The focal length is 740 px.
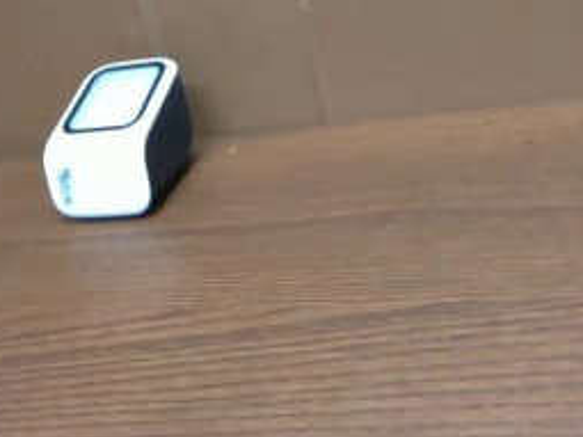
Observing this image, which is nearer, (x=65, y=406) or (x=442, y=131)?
(x=65, y=406)

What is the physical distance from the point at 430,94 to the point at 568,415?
34.9 centimetres

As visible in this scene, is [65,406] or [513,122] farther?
[513,122]

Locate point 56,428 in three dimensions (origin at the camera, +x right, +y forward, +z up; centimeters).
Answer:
(-12.1, 39.4, -10.7)

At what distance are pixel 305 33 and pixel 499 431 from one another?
1.281 ft

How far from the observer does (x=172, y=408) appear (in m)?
0.388

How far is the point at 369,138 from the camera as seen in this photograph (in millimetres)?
613

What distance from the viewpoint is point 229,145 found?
0.661m

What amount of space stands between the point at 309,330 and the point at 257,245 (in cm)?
10.2

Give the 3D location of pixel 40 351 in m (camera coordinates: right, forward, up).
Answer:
(-0.150, 0.455, -0.078)

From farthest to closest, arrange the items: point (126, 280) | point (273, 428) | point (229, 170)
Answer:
point (229, 170)
point (126, 280)
point (273, 428)

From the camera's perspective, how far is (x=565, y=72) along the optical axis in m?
0.581

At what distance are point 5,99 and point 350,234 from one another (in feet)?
1.381

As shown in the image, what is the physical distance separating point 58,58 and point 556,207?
0.471 m

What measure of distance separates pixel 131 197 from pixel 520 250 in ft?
0.947

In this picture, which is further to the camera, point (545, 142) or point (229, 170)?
point (229, 170)

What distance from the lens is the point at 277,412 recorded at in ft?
1.207

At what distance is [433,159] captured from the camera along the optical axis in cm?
55.6

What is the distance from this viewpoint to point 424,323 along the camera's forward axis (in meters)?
0.400

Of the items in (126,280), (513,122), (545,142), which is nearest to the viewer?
(126,280)

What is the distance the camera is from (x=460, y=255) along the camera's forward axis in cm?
44.5

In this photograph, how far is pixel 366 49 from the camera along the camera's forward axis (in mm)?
613

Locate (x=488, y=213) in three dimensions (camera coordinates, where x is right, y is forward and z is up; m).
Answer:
(0.126, 0.475, 0.003)
